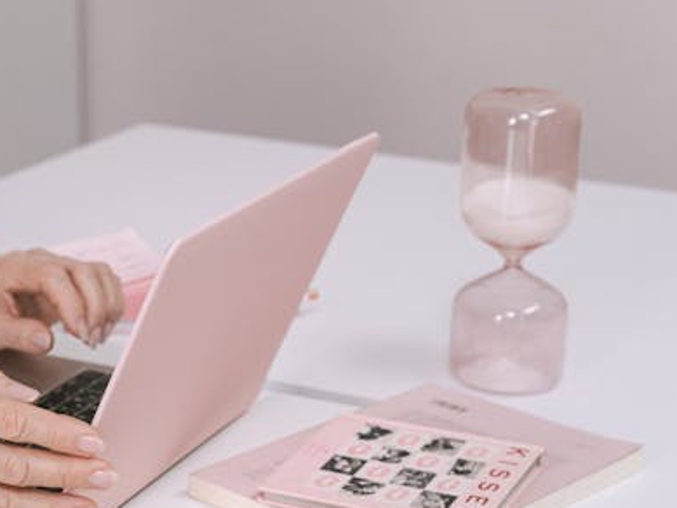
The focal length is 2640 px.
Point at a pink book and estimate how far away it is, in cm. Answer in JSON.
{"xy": [432, 409], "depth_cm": 146.3}
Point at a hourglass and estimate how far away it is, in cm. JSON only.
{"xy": [514, 227], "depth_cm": 148.3}
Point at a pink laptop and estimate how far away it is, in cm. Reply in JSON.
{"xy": [162, 354], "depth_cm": 129.7}
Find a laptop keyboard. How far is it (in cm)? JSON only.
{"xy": [54, 401], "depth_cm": 147.3}
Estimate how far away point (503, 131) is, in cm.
147.6
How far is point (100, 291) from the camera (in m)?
1.533
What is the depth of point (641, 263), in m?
1.734
